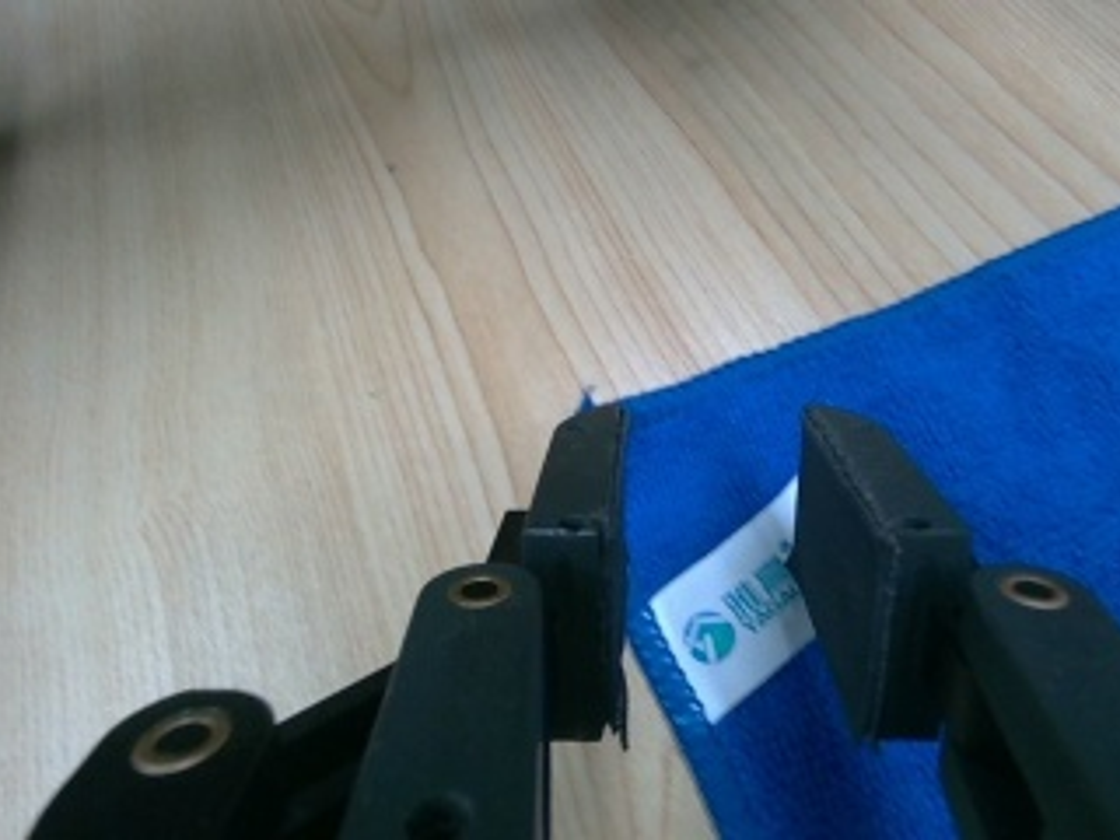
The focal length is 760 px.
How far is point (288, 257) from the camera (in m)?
0.173
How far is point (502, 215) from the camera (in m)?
0.174
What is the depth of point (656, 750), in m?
0.116
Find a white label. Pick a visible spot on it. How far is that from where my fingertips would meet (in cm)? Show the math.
Where the fingertips would meet: pixel (709, 463), depth: about 11.2 cm
White label: pixel (736, 624), depth: about 12.3 cm
Forward = object depth - fingertip depth = 12.3 - 11.2 = 1.1 cm
Right of the fingertips: about 0.5 cm
Down from the fingertips: about 2.7 cm
Total distance = sqrt(forward^2 + right^2 + down^2) = sqrt(1.1^2 + 0.5^2 + 2.7^2) = 3.0 cm
